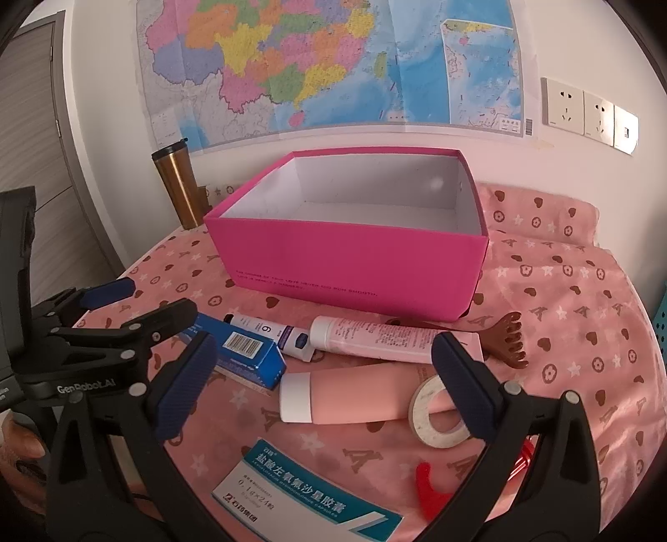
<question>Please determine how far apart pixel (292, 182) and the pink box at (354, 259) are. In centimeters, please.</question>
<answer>27.9</answer>
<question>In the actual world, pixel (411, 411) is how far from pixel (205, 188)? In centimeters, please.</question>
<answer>62.4</answer>
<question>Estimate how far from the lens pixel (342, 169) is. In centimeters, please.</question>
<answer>42.2</answer>
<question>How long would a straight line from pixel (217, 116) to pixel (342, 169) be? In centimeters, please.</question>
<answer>32.7</answer>
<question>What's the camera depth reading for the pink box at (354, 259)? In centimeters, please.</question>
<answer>22.2</answer>
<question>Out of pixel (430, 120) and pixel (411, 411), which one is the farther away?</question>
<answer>pixel (430, 120)</answer>
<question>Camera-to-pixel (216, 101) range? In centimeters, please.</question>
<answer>45.7</answer>
